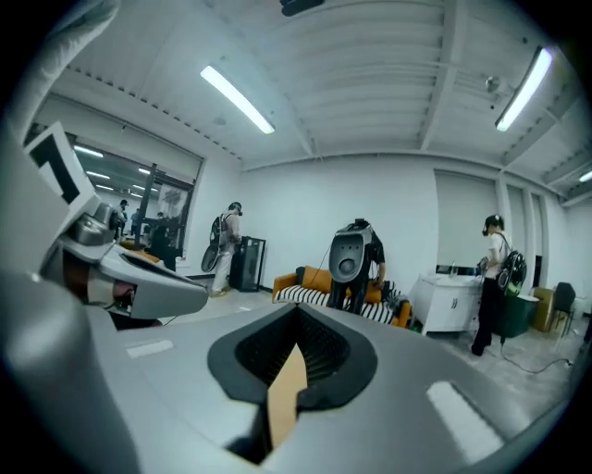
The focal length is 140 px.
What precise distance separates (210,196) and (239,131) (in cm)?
147.3

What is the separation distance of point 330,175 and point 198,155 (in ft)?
9.144

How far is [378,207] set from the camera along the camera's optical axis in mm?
1993

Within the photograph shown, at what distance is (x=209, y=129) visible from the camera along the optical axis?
2.022 meters

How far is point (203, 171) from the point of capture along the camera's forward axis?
96.74 inches

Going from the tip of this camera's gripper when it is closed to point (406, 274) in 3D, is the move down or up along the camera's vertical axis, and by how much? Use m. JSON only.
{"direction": "down", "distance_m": 0.525}

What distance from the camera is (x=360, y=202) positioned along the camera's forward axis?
6.968ft

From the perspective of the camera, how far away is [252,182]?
3165 millimetres

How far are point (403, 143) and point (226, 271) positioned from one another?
372.0 cm

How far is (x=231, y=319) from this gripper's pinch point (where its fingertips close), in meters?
0.048

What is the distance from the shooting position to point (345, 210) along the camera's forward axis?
7.266 feet

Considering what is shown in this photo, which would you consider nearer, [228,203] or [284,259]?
[284,259]

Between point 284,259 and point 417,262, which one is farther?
point 284,259

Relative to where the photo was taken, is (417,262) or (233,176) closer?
(417,262)

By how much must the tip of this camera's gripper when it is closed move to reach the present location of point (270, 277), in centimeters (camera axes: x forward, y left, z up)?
(256.3, 54.2, -78.4)

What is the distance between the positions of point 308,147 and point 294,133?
1.153 ft

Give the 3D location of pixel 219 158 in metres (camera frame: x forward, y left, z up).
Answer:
(2.698, 1.787, 1.736)

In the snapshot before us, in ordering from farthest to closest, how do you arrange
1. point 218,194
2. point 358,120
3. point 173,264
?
point 218,194 > point 173,264 > point 358,120

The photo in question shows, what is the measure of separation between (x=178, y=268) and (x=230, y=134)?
284.7 centimetres

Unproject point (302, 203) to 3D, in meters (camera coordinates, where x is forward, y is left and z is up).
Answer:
(2.559, -0.070, 0.594)

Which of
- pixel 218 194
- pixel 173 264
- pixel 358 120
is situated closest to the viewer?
pixel 358 120

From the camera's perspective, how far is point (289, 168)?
2778mm

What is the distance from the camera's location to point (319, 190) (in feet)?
8.015

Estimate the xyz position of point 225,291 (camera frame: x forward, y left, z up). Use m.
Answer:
(2.344, 1.371, -1.054)

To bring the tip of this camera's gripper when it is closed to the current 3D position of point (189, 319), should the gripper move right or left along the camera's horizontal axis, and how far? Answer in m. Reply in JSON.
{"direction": "left", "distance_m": 1.247}

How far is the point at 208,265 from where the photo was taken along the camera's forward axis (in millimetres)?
2154

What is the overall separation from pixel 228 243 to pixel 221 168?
1.878 meters
